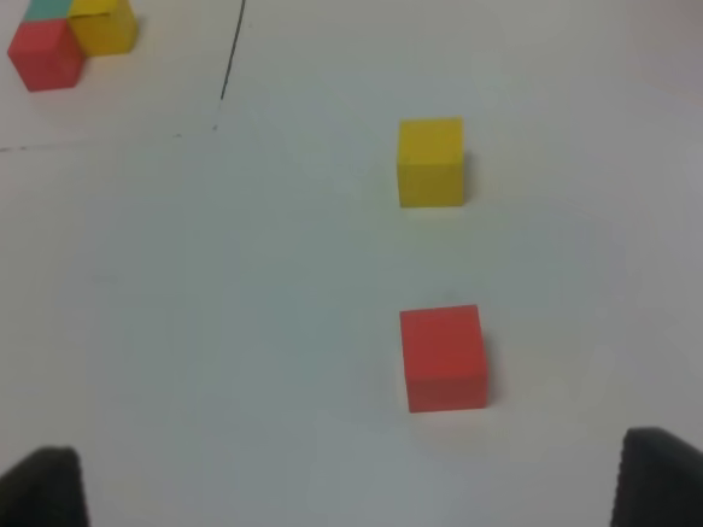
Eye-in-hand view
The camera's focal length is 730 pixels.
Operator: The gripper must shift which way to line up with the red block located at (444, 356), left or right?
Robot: Right
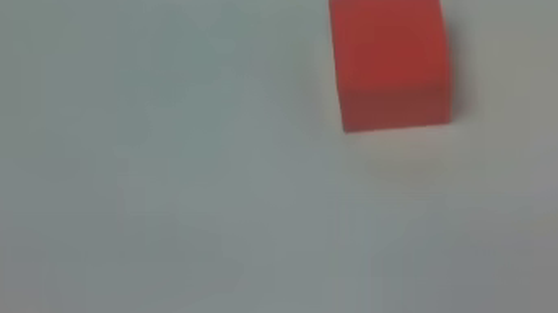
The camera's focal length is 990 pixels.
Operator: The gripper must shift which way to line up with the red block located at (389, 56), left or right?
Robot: Right
